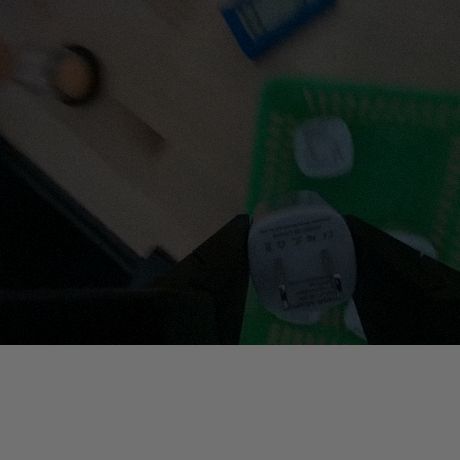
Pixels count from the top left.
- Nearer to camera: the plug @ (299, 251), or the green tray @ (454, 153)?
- The plug.
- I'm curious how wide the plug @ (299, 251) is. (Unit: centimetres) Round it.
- 3 cm.
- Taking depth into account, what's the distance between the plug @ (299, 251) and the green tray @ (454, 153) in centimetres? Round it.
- 14 cm.
